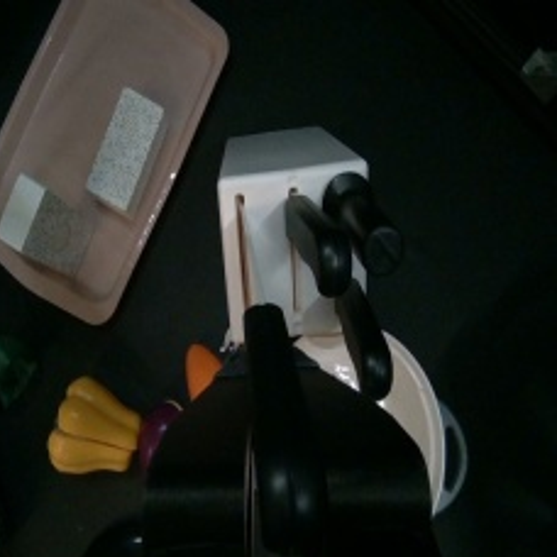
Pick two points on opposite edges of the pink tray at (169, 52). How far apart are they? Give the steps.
Actual span ~ 15.7 cm
Edge pixels: (12, 104), (175, 178)
Apparent span = sqrt((175 - 12)**2 + (178 - 104)**2) = 179 px
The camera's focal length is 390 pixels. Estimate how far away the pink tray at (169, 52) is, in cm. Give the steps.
Distance = focal length * actual span / apparent span = 390 * 15.7 / 179 = 34.2 cm
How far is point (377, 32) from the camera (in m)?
0.335
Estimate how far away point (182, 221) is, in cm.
32.5
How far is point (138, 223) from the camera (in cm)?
31.9
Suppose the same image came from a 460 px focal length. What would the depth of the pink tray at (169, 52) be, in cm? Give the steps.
Distance = focal length * actual span / apparent span = 460 * 15.7 / 179 = 40.3 cm
